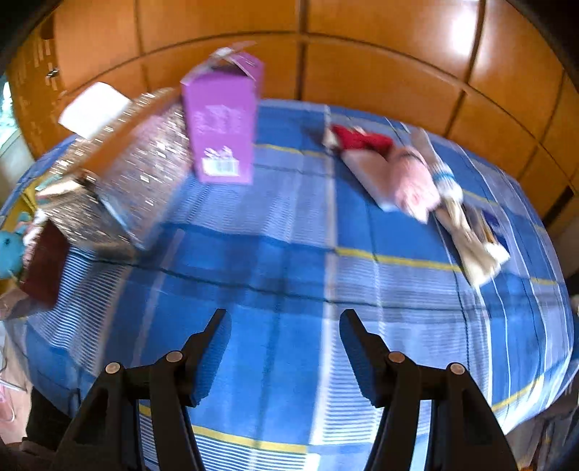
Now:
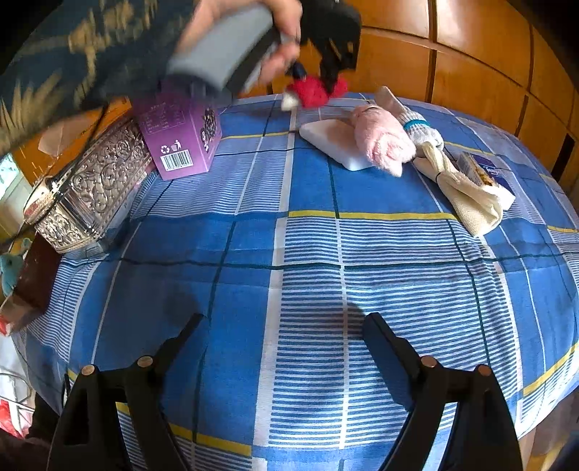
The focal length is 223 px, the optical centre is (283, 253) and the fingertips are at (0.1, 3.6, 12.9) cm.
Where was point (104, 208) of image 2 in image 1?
[143, 210]
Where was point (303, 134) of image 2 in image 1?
[348, 165]
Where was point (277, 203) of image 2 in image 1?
[325, 236]
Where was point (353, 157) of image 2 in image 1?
[386, 197]
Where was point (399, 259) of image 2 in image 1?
[418, 303]
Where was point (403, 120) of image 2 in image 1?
[436, 171]
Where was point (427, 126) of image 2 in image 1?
[453, 181]
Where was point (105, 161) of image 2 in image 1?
[149, 157]
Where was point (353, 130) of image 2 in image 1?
[389, 168]
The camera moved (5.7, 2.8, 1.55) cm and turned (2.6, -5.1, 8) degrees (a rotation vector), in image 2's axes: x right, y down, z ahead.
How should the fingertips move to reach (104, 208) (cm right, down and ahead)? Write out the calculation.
In image 1: (143, 210)
Lens distortion: too large to triangulate
Depth ~ 14.3 cm
Right of the camera ~ -15.4 cm
Down from the camera ~ -3.8 cm
Offset = (right, down, depth) - fingertips = (-15.4, -3.8, 14.3) - (0.1, 3.6, 12.9) = (-15.5, -7.4, 1.4) cm
Would the fingertips close on that exact spot? no
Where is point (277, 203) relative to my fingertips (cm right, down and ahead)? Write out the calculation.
In image 1: (325, 236)
Lens distortion: small
Without the rotation = (325, 236) rotated by (-2.6, 5.1, -8) degrees = (344, 239)
Disparity in x = 344 - 277 = 67 px
Pixels from centre = 344 - 283 = 61 px
Depth = (focal length * move right - pixels from centre * move ahead) / disparity = (223 * 5.7 - 61 * 1.55) / 67 = (1271.1 - 94.55) / 67 = 1176.55 / 67 = 17.6 cm
Right of the camera = (x - centre x) * depth / focal length = (277 - 283) * 17.6 / 223 = -0.5 cm
Down from the camera = (y - centre y) * depth / focal length = (203 - 253) * 17.6 / 223 = -3.9 cm
Offset = (right, down, depth) - fingertips = (-0.5, -3.9, 17.6) - (0.1, 3.6, 12.9) = (-0.6, -7.5, 4.7) cm
Would the fingertips close on that exact spot? no
